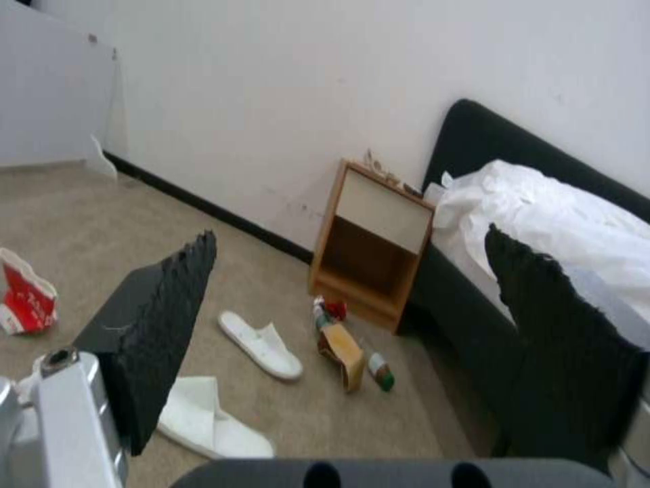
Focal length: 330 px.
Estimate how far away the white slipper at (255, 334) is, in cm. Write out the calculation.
True size ≈ 25.4 cm
Edge pixels: (231, 311), (299, 376)
Size in the image = √((299 − 231)² + (376 − 311)²) = 94 px
Depth = focal length × true size ÷ size in the image = 330 × 25.4 ÷ 94 = 89.2 cm
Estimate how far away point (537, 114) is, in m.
1.557
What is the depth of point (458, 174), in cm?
157.3
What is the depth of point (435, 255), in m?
1.266
